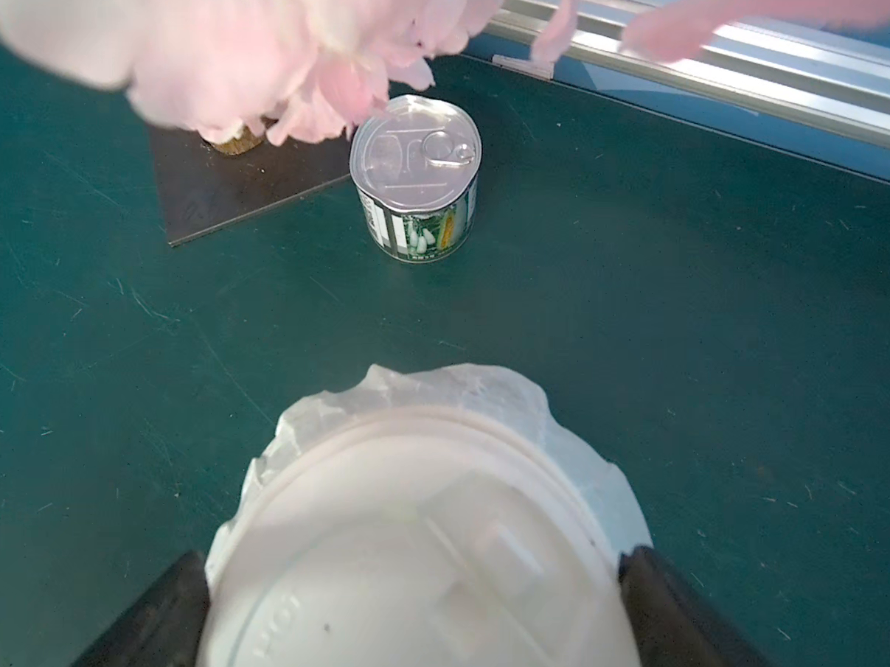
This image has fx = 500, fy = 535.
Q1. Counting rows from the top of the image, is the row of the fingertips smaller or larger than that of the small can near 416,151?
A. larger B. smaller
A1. A

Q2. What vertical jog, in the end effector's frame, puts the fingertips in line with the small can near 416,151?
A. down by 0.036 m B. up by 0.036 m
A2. B

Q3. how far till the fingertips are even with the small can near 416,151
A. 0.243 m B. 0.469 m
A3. A

